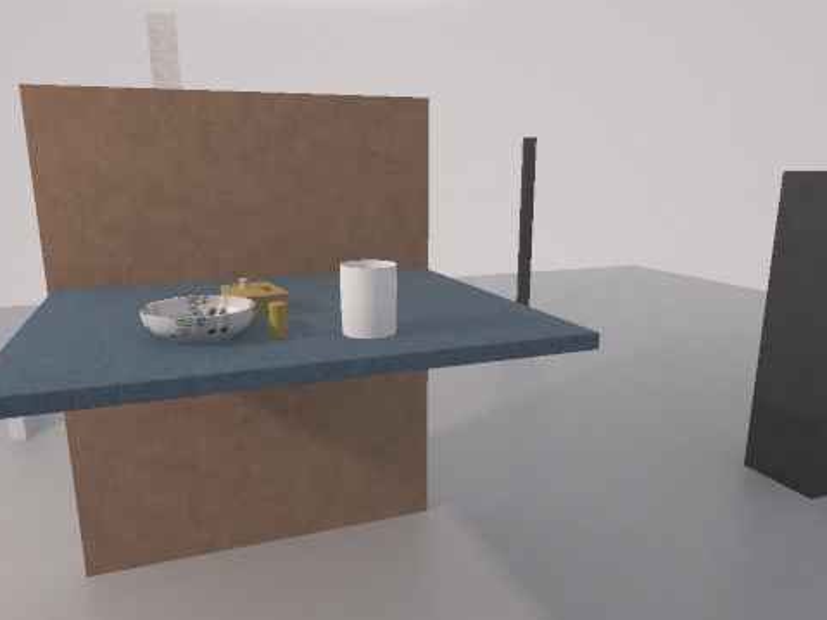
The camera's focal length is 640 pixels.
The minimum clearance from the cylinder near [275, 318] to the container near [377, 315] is 9 cm.
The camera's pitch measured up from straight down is 78 degrees.
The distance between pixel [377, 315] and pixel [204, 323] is 27 cm.
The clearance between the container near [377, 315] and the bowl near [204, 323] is 14 cm.
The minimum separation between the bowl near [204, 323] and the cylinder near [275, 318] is 3 cm.
